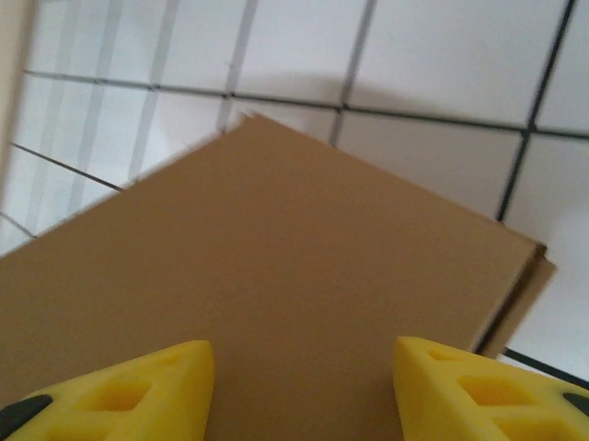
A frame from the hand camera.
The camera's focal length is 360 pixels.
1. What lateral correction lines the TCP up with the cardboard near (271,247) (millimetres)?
Roughly 11 mm left.
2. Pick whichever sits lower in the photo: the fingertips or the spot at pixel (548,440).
In the photo, the spot at pixel (548,440) appears lower than the fingertips.
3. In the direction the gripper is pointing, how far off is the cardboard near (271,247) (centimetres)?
It's 4.8 cm.
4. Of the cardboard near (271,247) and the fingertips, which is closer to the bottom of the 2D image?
The fingertips are nearer the bottom of the 2D image than the cardboard near (271,247).
